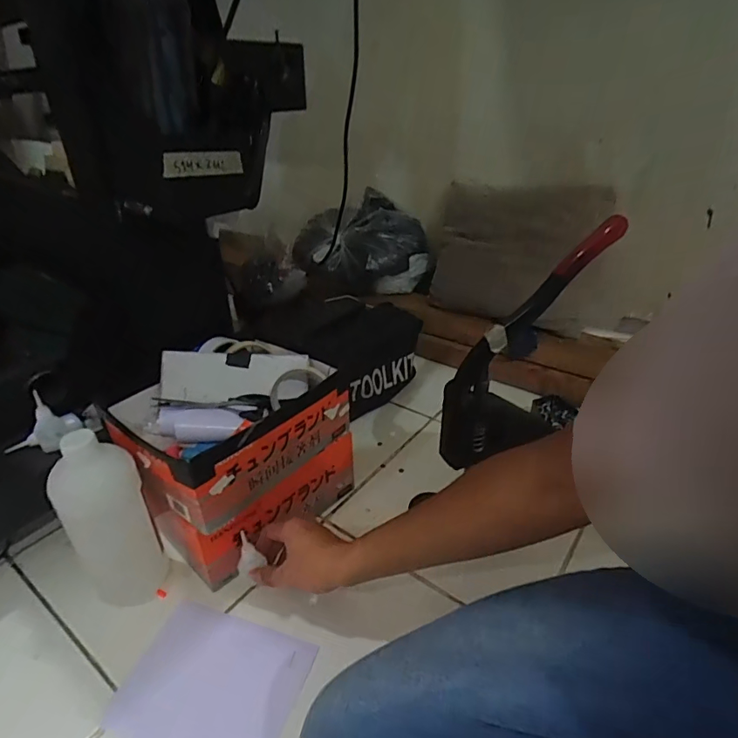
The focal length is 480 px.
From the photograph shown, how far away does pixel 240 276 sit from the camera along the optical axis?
3.228ft

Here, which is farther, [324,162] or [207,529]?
[324,162]

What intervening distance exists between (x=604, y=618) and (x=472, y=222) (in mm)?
810

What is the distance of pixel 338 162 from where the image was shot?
1087mm

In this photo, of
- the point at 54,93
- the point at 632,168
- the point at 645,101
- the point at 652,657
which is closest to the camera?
the point at 652,657

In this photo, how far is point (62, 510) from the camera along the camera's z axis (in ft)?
1.651

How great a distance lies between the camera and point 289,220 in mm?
1424

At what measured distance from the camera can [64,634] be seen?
557 millimetres

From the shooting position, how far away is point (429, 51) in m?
0.654

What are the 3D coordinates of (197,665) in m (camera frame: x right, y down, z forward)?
(-0.186, 0.321, 0.525)

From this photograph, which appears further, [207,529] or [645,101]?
[645,101]

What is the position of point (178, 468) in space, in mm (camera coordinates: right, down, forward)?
(-199, 104, 505)

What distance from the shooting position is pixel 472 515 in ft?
1.466

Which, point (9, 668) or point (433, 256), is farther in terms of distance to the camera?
point (433, 256)

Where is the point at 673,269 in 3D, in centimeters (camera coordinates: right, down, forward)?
(64.4, -21.0, 102.7)

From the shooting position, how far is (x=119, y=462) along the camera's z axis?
20.89 inches

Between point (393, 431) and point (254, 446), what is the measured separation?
0.359 m

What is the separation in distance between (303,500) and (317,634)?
175mm

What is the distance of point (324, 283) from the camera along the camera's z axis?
115.0cm

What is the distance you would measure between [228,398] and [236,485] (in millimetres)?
161

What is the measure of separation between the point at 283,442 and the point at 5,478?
43.2 centimetres

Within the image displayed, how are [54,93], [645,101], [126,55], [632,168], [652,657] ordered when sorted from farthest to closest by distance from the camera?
[632,168], [645,101], [54,93], [126,55], [652,657]

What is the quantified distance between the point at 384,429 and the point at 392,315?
0.224 m
